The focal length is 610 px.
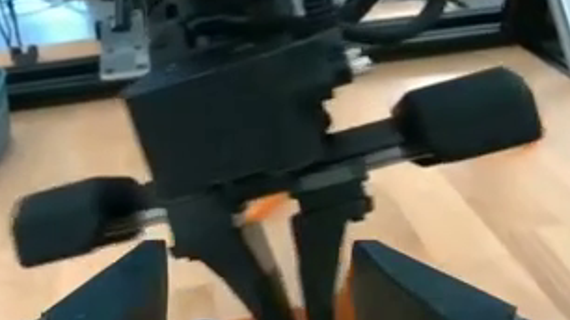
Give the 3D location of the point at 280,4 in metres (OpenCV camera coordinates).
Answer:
(-0.002, -0.053, 0.208)

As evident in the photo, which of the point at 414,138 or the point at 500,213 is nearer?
the point at 414,138

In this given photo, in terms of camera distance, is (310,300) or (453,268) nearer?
(310,300)

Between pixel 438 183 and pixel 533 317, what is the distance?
0.13 m

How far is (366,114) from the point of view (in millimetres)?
549

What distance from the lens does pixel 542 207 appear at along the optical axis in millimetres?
434

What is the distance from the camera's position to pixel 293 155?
6.71 inches

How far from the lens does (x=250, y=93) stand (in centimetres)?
16.4

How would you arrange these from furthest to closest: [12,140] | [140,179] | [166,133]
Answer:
1. [12,140]
2. [140,179]
3. [166,133]

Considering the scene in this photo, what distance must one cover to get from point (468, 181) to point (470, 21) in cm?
29.2

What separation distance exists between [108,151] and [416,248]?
0.27 metres

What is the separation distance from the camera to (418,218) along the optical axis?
0.42 metres

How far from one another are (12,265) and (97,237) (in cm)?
20.8

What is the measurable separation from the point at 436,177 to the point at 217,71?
330 millimetres

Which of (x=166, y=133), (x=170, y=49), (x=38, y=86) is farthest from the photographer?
(x=38, y=86)

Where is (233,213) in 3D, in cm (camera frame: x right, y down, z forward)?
(-1.8, 1.8, 20.7)

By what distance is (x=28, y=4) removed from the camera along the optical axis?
10.634 ft

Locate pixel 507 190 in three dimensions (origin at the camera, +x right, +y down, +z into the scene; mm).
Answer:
(156, 22, 450)

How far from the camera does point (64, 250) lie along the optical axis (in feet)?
0.69

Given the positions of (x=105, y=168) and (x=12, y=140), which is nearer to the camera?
(x=105, y=168)

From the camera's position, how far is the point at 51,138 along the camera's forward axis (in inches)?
20.64

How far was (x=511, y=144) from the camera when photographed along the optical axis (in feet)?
0.65
